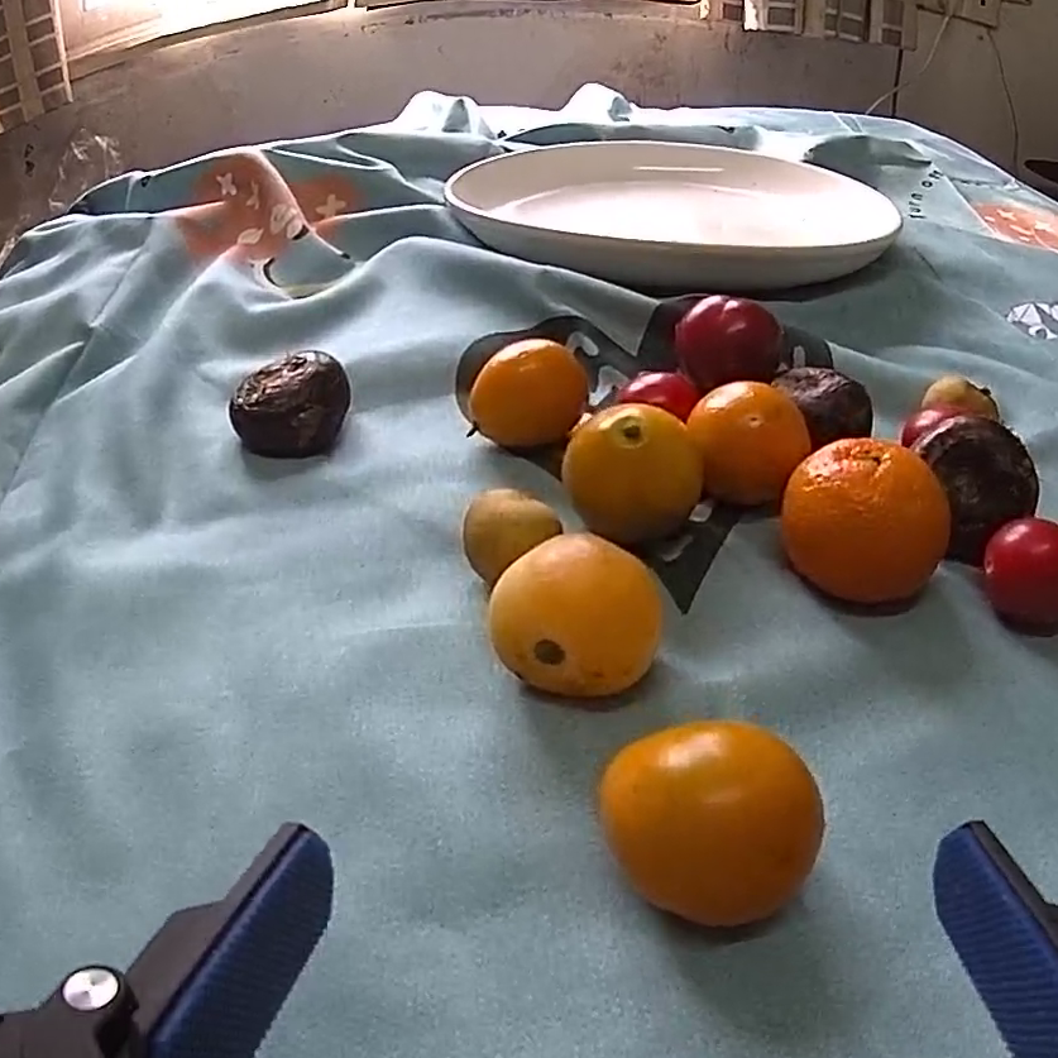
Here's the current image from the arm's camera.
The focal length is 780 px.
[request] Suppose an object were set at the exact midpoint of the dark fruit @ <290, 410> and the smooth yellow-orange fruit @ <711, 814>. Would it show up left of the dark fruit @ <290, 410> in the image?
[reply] no
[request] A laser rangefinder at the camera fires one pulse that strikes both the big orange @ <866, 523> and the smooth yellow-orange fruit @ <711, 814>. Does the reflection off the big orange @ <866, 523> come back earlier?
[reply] no
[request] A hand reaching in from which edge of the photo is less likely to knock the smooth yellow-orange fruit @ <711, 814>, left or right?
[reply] left
